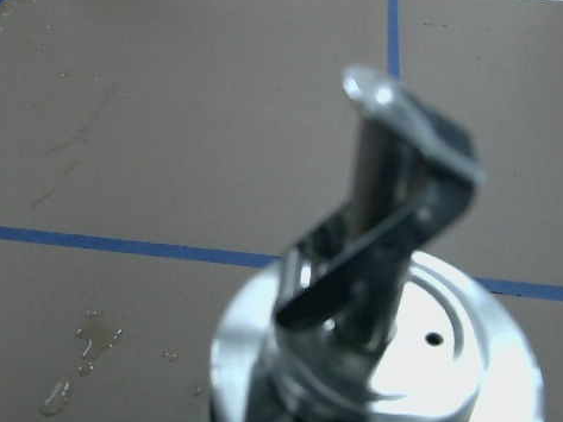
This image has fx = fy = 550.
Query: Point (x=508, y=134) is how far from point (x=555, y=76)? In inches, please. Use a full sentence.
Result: A straight line from point (x=555, y=76) to point (x=508, y=134) would be 4.3 inches long.
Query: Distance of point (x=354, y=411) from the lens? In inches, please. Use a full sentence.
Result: Along the camera's viewing axis, point (x=354, y=411) is 5.5 inches out.
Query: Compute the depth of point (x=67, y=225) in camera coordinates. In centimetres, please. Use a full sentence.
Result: The camera sees point (x=67, y=225) at a depth of 33.6 centimetres.
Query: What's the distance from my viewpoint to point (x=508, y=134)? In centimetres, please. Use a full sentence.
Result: The distance between the lens and point (x=508, y=134) is 41.7 centimetres.
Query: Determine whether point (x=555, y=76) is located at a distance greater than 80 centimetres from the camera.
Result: No
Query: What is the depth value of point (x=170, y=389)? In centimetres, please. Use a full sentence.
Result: Relative to the camera, point (x=170, y=389) sits at a depth of 25.8 centimetres.
